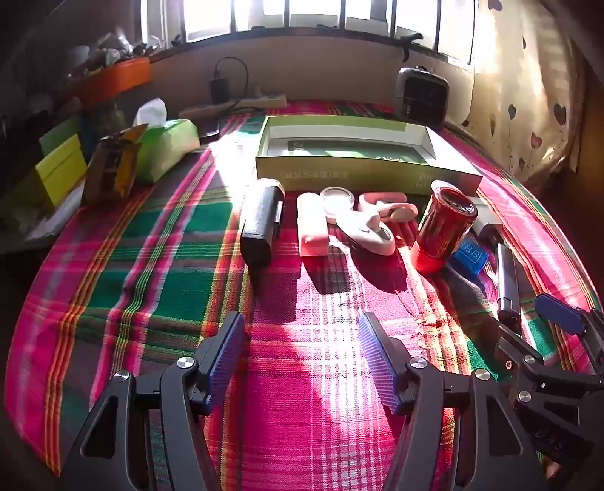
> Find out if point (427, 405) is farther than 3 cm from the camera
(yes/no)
yes
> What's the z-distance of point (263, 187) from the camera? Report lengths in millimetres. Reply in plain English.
The camera sees point (263, 187) at a depth of 167 mm.
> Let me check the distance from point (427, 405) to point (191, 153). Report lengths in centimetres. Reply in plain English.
Measured point to point, point (427, 405) and point (191, 153) are 36.1 cm apart.
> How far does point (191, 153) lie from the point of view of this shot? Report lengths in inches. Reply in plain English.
The distance between the lens and point (191, 153) is 11.2 in.
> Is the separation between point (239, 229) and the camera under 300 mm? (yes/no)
yes
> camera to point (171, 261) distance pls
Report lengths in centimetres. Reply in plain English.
The distance from the camera to point (171, 261) is 15.4 cm.
